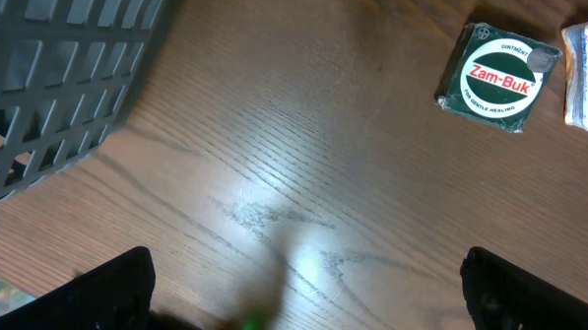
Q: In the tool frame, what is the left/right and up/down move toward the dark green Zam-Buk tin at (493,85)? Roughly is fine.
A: right by 137 millimetres and up by 15 millimetres
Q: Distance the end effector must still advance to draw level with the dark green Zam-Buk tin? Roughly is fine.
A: 158 millimetres
